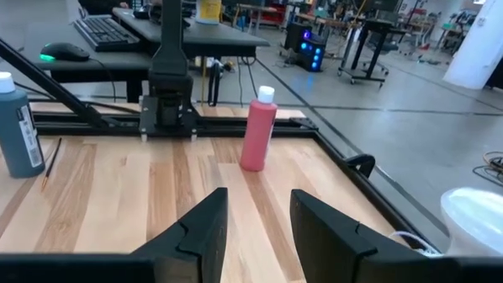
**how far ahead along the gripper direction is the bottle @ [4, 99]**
281 millimeters

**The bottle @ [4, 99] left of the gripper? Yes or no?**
yes

